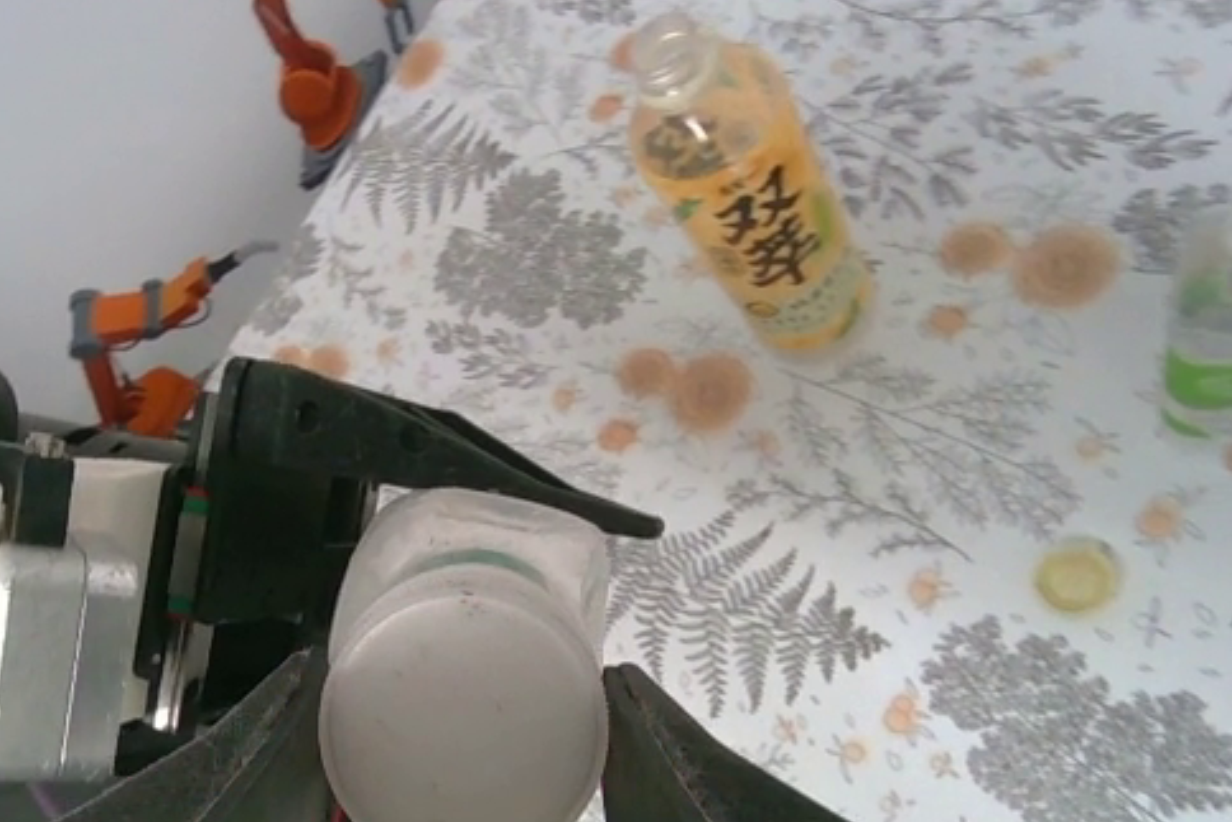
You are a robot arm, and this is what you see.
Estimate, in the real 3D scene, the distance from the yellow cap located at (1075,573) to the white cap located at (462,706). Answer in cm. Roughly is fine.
39
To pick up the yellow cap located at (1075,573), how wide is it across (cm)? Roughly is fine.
3
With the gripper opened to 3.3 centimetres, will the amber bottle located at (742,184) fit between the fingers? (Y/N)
N
